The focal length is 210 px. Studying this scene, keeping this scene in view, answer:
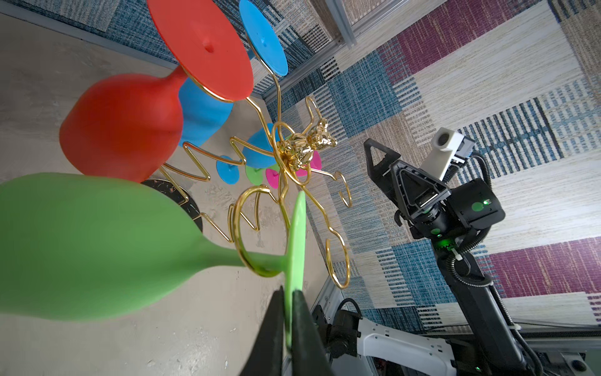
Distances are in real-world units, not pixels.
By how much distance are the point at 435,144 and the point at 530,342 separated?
2.294 feet

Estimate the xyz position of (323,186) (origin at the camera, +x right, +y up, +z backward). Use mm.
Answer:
(143, -16, -861)

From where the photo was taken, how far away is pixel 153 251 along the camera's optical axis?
0.364ft

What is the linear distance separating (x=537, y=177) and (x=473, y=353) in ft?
1.52

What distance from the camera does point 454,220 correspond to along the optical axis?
384mm

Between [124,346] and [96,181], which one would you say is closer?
[96,181]

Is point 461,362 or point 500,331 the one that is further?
point 461,362

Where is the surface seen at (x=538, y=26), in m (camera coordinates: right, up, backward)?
(0.627, 0.363, -0.527)

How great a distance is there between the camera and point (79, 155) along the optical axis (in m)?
0.19

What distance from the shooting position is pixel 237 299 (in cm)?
44.9

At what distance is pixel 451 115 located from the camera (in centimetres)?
63.0

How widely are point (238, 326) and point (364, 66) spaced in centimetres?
80.4

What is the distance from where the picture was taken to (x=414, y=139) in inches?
26.95

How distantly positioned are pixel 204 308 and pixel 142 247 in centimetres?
34.2

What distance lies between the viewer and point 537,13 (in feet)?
1.72

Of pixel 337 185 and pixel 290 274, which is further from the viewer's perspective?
pixel 337 185

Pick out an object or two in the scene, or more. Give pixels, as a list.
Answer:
- green wine glass [97, 248]

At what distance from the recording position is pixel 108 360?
0.27 meters
